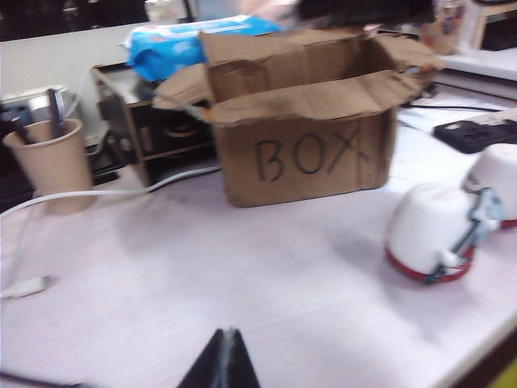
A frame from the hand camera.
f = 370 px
(1) How far do the fingertips need to slide left or right to match up with the box at <305, 100>? Give it in inches. Number only. Use signs: + is right.
Solution: 1.6
(2) Depth estimate for the box at <305, 100>, please. Give it in inches. Number only.
Solution: 12.1
